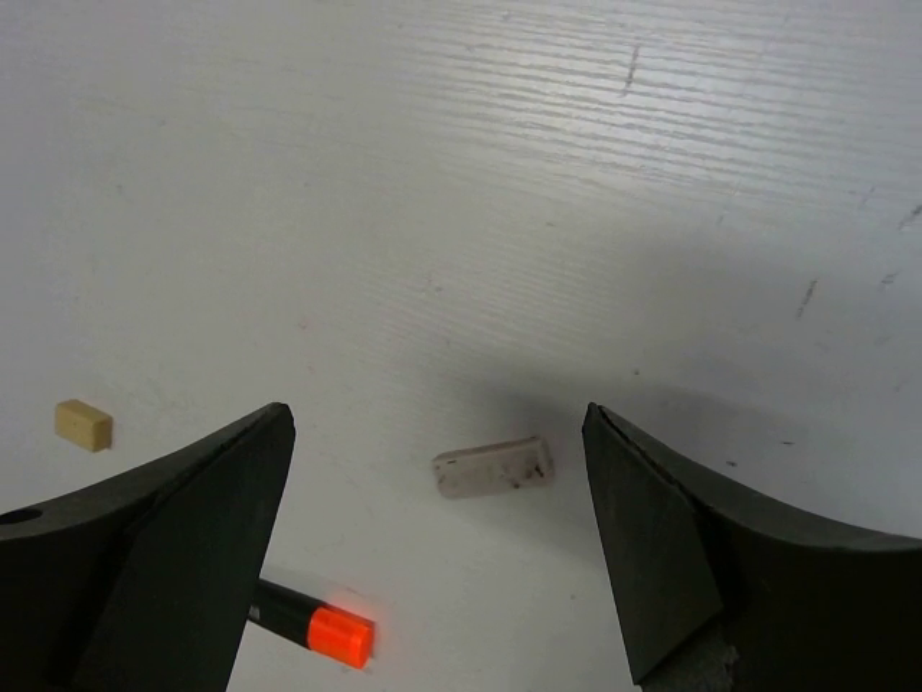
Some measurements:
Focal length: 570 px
What gripper opening do I need for the grey eraser near x=491, y=469? Tell me briefly.
Answer: 22 millimeters or so.
I'd like the real length of the grey eraser near x=491, y=469, please. Tell me briefly.
Answer: About 54 millimeters, I think.
The small tan eraser near x=81, y=424, length end to end? Tell me briefly.
Answer: Roughly 37 millimeters at its longest.
In the real world, how wide is the small tan eraser near x=81, y=424? Tell me briefly.
Answer: Maybe 24 millimeters.
Depth of the grey eraser near x=491, y=469 from the viewer? Tell me briefly.
Answer: Estimated at 250 millimeters.
Give the depth of the small tan eraser near x=81, y=424 relative to the camera. Tell me briefly.
Answer: Looks like 340 millimeters.
